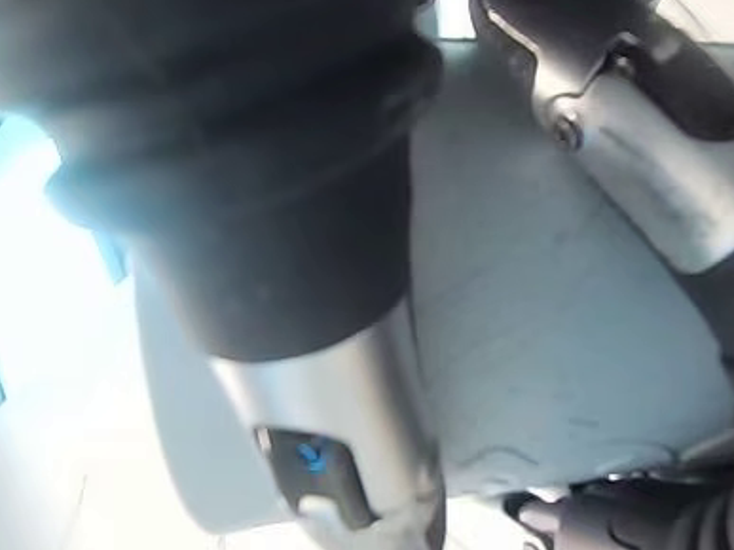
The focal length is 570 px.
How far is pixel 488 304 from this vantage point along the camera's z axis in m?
0.08

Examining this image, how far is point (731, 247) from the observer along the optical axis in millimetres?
66

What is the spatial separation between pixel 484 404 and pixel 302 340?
34mm

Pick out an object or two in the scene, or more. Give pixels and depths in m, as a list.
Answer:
- cup (569, 342): 0.081 m

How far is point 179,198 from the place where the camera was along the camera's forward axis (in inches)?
2.09

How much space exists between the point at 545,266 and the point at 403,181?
1.16 inches

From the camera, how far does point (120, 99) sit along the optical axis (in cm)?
4.9

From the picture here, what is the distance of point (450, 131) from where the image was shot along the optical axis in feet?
0.26

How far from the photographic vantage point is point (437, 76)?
0.193 ft

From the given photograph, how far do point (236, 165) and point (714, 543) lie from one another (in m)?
0.08

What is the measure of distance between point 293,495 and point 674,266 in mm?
56

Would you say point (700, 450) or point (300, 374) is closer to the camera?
point (300, 374)

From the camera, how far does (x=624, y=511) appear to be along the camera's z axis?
9.1 centimetres

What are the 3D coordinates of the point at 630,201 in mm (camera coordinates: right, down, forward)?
(34, -9, 72)

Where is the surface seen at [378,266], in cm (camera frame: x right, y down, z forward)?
(0.1, -0.1, 6.1)

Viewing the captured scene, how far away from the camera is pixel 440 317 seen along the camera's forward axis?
81 mm
